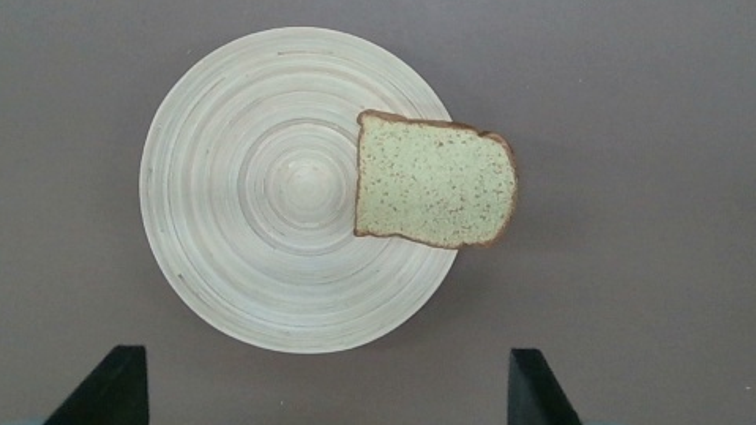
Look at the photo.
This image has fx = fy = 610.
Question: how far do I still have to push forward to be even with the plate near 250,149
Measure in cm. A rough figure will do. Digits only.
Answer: 41

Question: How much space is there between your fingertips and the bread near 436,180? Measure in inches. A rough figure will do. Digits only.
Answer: 15

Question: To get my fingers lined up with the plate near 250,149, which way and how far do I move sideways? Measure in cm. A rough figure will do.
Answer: 10 to the left

